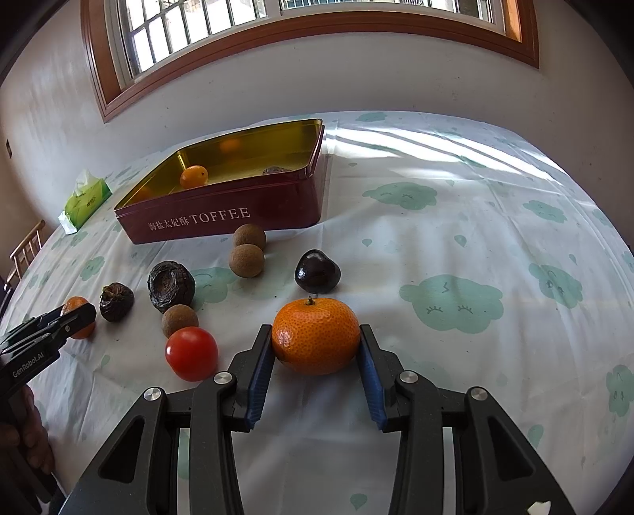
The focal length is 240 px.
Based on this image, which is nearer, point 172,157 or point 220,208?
point 220,208

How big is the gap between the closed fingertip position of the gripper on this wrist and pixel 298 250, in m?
0.075

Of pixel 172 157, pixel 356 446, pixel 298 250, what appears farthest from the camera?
pixel 172 157

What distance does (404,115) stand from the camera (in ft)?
1.356

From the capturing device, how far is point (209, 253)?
19.7 centimetres

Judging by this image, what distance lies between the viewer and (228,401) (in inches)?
2.72

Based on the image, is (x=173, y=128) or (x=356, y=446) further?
(x=173, y=128)

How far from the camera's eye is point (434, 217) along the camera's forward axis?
7.39 inches

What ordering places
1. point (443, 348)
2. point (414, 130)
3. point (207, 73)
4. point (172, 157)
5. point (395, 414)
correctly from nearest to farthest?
point (395, 414), point (443, 348), point (172, 157), point (414, 130), point (207, 73)

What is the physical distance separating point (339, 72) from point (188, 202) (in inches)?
22.14

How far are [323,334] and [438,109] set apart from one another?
0.694 metres

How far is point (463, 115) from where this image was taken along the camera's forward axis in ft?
1.587

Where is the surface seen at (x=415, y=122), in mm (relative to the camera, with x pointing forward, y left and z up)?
(385, -195, 289)

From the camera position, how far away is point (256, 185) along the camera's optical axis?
174 millimetres

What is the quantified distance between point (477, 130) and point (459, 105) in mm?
201

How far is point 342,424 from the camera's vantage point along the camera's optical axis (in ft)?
0.322

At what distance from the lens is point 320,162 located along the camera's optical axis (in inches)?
8.60

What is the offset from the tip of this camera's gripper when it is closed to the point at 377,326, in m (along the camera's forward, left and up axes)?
(0.002, -0.033, 0.005)

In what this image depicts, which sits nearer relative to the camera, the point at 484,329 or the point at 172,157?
the point at 484,329

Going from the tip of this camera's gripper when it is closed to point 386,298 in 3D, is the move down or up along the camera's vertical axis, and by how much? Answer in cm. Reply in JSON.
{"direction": "up", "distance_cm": 2.0}

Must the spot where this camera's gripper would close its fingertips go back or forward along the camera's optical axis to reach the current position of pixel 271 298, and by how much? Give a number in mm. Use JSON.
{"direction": "forward", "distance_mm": 26}

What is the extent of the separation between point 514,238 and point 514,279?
0.052 metres

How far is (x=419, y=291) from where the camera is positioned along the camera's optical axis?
0.142 m

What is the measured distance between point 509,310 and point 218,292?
0.657 ft

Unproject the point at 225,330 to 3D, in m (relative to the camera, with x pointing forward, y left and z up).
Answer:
(0.143, 0.056, -0.038)

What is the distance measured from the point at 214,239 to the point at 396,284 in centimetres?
16.1

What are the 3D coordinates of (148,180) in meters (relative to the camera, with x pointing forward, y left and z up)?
(0.259, 0.227, 0.123)
